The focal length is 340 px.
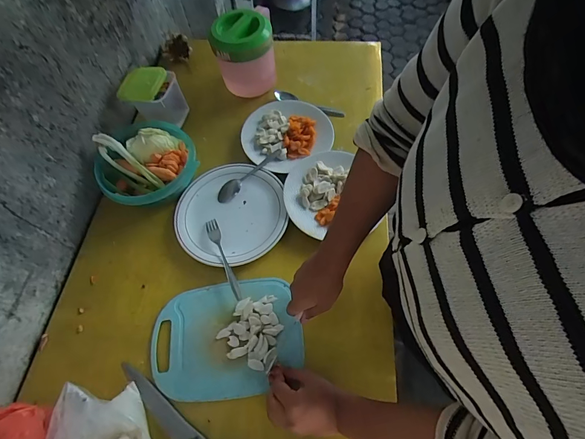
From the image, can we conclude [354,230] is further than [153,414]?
No

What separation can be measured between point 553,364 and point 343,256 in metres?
0.330

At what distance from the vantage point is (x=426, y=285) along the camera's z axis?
0.264 metres

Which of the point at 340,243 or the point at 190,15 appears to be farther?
the point at 190,15

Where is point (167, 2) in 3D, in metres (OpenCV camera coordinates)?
(-0.361, -0.635, 0.983)

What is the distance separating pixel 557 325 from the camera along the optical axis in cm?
17.3

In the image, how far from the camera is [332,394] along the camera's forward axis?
1.605ft

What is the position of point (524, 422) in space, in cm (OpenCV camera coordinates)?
(13.9, 12.1, 19.8)

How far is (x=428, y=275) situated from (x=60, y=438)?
50.8cm

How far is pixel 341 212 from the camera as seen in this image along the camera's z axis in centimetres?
47.7

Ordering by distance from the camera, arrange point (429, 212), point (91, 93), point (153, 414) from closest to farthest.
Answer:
point (429, 212) < point (153, 414) < point (91, 93)

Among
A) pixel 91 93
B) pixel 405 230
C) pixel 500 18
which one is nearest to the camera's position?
pixel 500 18

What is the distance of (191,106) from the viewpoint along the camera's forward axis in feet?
2.681

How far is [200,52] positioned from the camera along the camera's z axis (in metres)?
0.889

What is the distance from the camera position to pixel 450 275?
0.239 metres

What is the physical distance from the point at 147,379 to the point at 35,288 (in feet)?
0.826

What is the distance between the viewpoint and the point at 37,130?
579mm

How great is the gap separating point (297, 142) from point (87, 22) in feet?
1.542

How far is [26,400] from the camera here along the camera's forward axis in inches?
21.90

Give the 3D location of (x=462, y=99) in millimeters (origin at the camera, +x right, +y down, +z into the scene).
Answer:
(125, -88, 238)

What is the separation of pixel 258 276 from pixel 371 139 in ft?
1.095

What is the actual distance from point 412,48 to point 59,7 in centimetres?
196.7
